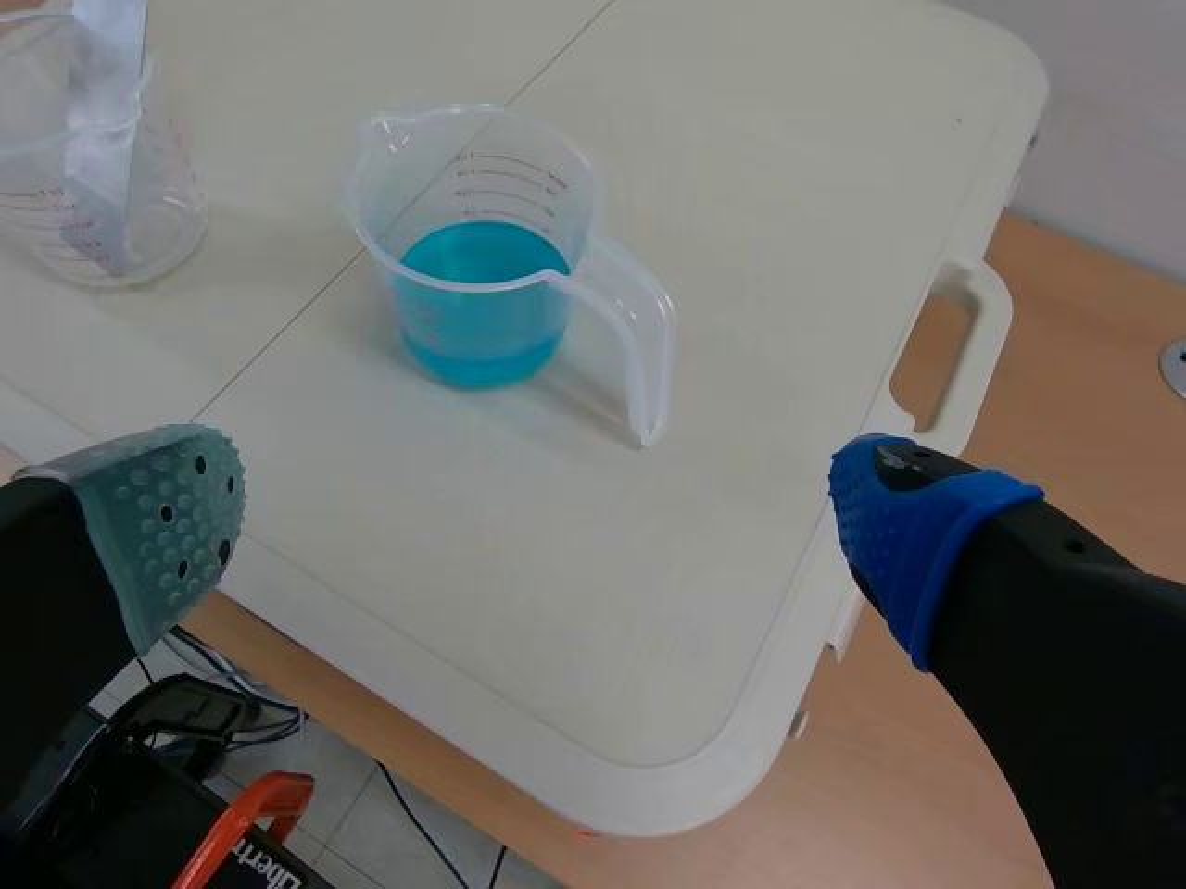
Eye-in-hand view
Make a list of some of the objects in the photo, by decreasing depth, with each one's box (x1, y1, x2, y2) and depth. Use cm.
clear plastic measuring cup: [350, 106, 675, 446], 32.3 cm
clear plastic measuring cup: [0, 11, 206, 287], 28.4 cm

